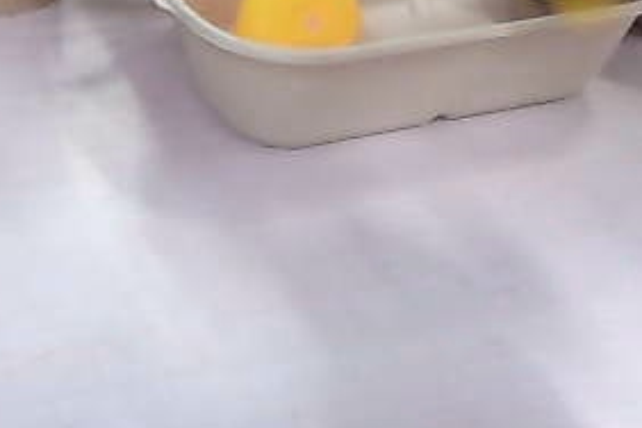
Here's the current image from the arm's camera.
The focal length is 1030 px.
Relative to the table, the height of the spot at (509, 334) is 0 cm.
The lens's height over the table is 21 cm.
